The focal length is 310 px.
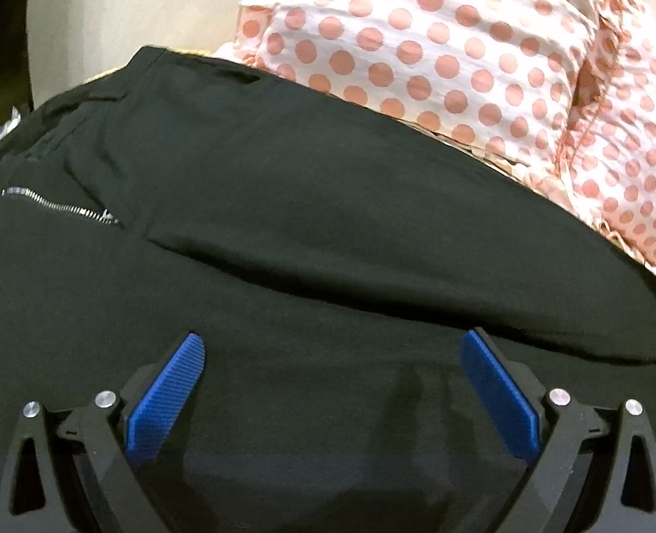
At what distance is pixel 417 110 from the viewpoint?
0.968 ft

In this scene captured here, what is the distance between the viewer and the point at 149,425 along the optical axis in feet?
0.216

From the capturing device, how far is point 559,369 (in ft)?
0.474

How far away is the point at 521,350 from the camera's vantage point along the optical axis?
0.487 feet

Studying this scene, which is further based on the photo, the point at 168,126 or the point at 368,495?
the point at 168,126

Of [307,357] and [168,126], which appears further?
[168,126]

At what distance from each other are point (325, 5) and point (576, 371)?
38.8 centimetres

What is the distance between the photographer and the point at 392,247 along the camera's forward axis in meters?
0.151

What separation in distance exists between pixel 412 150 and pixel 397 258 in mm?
133

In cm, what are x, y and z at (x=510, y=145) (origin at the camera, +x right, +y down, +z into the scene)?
(21.2, -13.8, 29.7)

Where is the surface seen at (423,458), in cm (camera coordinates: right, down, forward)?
(3.7, 7.6, 10.1)

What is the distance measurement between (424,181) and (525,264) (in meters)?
0.092

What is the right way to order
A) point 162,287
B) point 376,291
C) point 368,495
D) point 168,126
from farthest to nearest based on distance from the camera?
point 168,126
point 376,291
point 162,287
point 368,495

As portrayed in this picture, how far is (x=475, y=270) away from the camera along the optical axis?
0.157 m

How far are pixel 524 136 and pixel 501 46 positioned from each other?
0.361 ft

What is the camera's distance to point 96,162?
0.146 meters

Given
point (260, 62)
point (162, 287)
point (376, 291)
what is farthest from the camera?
point (260, 62)

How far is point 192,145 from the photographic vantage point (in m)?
0.173

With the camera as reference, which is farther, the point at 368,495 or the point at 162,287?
the point at 162,287

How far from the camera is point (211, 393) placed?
0.324ft

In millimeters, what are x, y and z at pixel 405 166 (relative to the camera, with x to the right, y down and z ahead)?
(57, -73, 214)

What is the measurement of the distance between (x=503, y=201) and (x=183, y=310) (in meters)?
0.244

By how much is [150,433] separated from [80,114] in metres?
0.261
